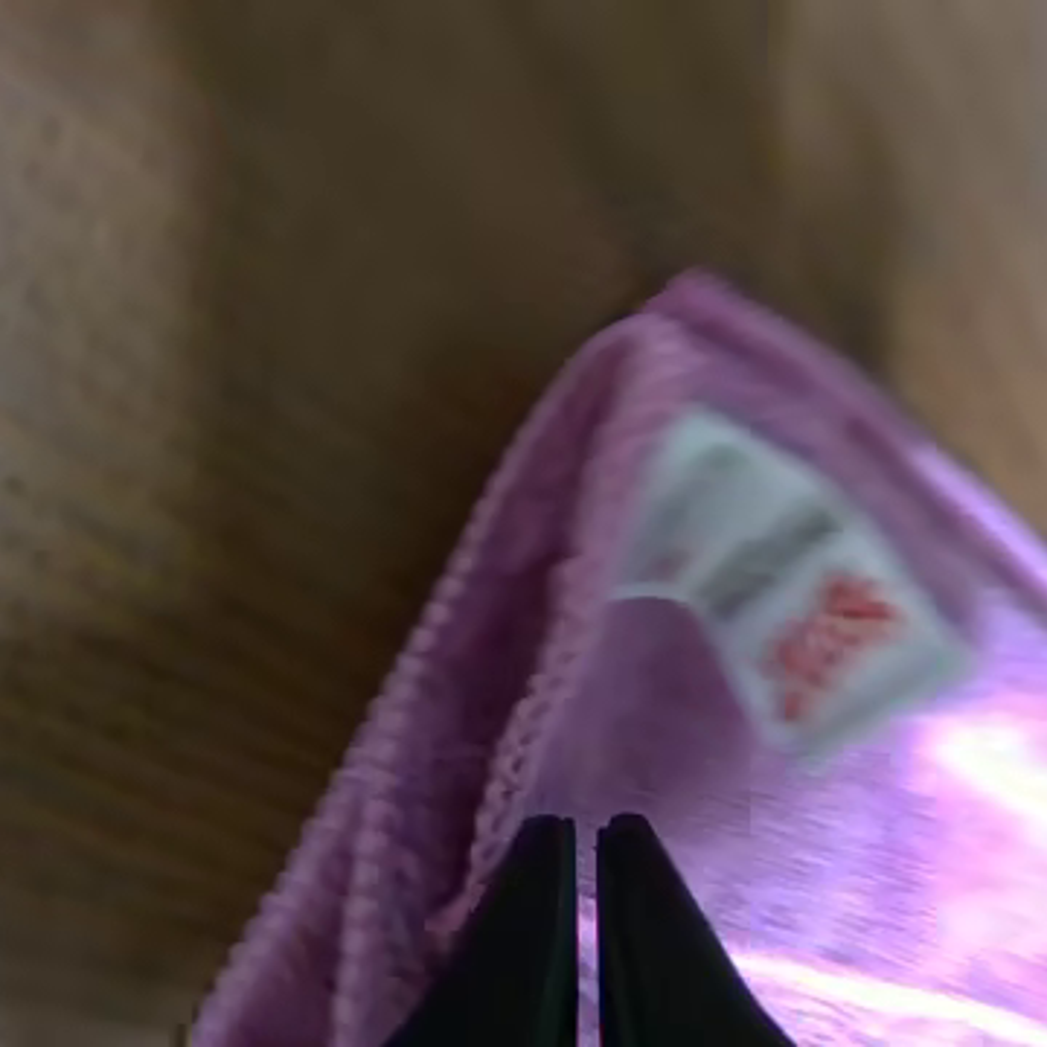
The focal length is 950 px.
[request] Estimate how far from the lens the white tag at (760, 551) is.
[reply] ~111 mm
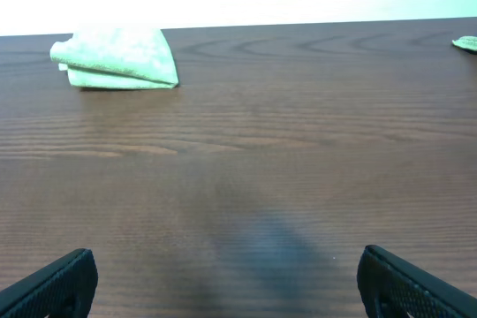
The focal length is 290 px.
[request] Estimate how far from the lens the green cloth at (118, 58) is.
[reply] ~378 mm
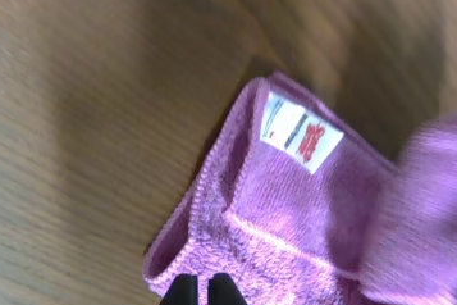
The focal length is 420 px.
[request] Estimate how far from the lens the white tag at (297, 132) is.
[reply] ~195 mm
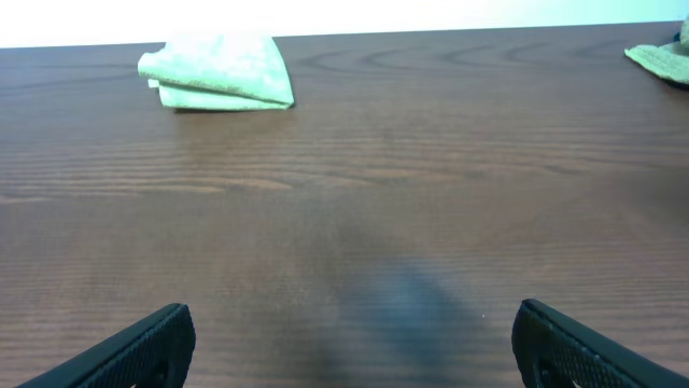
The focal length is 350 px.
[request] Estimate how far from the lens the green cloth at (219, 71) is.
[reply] ~378 mm
